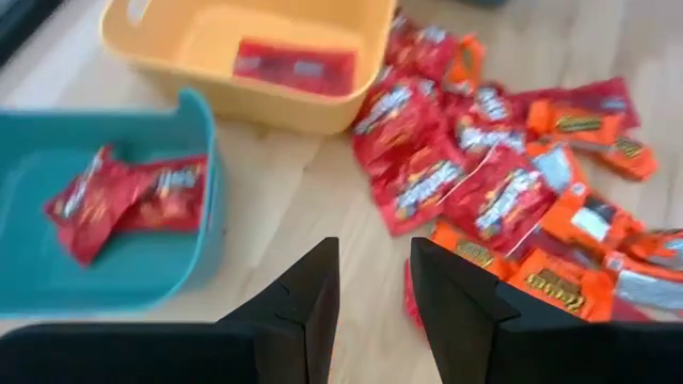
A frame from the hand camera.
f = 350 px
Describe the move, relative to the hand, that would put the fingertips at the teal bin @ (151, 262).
left: 6.4in, down: 3.4in and forward: 5.4in
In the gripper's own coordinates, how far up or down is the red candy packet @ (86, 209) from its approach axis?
down: 1.7in
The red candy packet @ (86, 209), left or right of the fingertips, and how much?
left: 8.1in
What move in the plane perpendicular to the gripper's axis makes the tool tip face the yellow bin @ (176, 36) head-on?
left: 6.6in and up: 3.4in
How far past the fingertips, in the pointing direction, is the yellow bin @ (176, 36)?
10.1in
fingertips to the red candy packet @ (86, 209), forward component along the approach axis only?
5.6in
